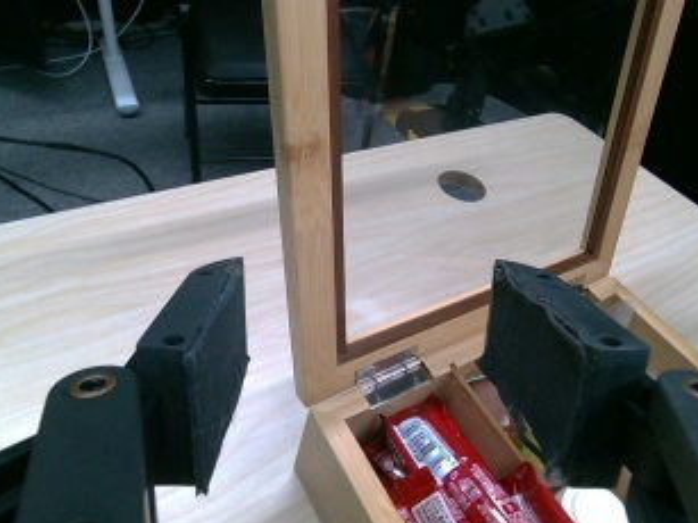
the metal hinge width ... 18 millimetres
depth reading for the box ... 231 millimetres
lens-to-lid at [442, 198] distance ... 235 millimetres
